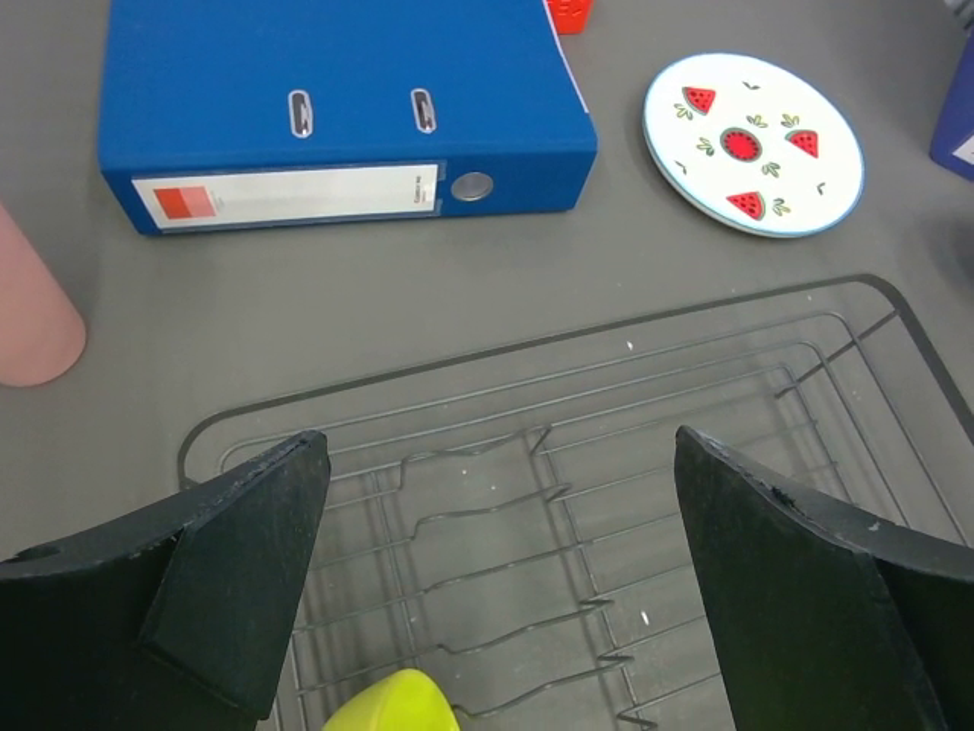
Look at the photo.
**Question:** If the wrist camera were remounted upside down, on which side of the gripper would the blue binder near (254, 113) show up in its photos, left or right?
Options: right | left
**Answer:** right

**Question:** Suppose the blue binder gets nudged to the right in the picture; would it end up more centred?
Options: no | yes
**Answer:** yes

